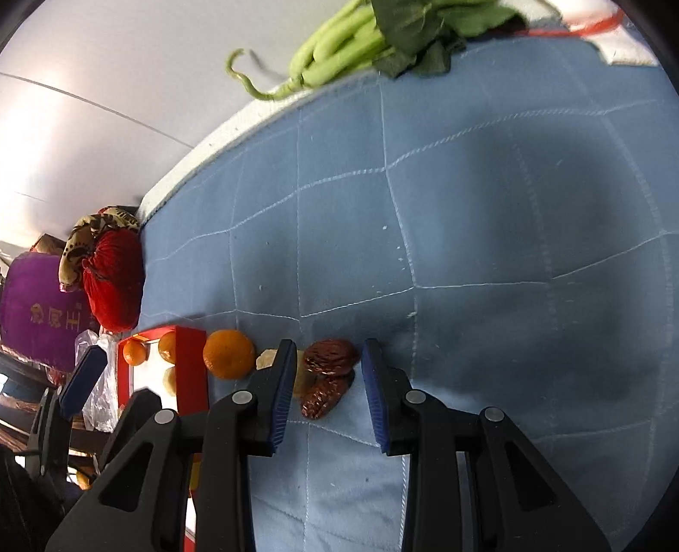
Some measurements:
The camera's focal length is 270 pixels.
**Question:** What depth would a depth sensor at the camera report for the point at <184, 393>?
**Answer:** about 6.5 inches

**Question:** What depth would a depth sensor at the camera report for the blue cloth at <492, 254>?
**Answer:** about 3.7 inches

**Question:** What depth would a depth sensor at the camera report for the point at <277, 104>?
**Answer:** about 7.8 inches

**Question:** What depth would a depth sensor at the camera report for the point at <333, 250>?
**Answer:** about 5.5 inches

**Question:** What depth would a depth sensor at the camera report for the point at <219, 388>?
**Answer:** about 7.0 inches

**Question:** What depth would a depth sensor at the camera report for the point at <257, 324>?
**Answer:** about 6.5 inches

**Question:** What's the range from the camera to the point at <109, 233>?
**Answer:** about 11.3 inches

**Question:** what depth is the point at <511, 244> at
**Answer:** about 3.5 inches

